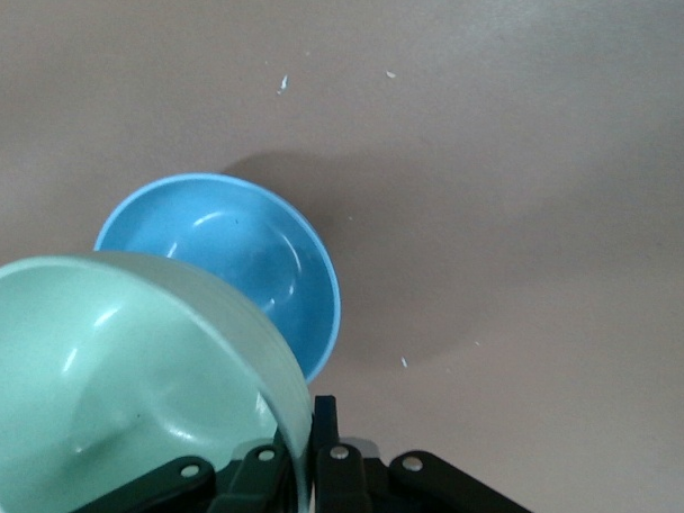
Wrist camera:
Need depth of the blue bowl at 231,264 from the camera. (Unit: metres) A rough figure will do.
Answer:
Around 0.27 m.
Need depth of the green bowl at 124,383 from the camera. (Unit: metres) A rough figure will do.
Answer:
Around 0.19 m.
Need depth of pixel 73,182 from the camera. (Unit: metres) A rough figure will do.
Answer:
Around 0.28 m.
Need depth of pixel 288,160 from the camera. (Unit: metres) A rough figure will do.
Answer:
Around 0.26 m.
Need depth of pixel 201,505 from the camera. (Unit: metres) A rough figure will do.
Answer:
Around 0.11 m.
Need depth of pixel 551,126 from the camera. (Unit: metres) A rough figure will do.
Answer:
Around 0.24 m.
